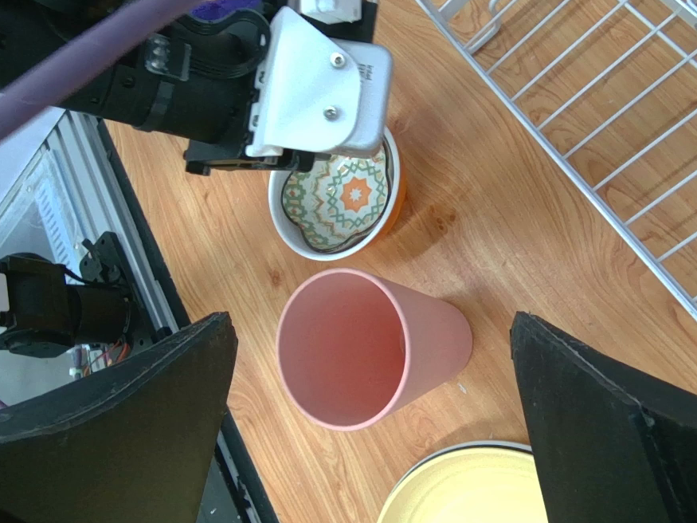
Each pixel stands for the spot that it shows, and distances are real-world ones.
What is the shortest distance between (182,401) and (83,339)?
0.48m

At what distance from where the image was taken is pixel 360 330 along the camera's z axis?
0.35m

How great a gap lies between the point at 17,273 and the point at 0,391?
14.19 inches

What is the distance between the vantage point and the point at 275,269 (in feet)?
1.57

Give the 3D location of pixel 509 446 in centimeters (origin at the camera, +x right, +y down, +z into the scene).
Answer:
(10.3, 11.8, 32.1)

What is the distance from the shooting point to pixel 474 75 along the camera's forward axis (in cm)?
38.8

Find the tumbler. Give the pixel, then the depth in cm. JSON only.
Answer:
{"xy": [349, 344], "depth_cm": 34.2}

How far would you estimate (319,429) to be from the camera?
1.426 ft

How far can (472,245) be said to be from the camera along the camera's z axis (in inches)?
14.77

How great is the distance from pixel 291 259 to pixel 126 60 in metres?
0.26

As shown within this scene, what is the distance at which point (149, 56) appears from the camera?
0.23m

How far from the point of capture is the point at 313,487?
43.2 centimetres

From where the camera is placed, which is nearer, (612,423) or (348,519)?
(612,423)

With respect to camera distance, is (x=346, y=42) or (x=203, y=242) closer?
(x=346, y=42)

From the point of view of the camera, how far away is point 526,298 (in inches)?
13.76

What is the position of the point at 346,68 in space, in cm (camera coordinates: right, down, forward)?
(0.0, -7.4, 19.8)

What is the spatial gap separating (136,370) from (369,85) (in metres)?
0.14

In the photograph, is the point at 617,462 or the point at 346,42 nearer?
the point at 617,462
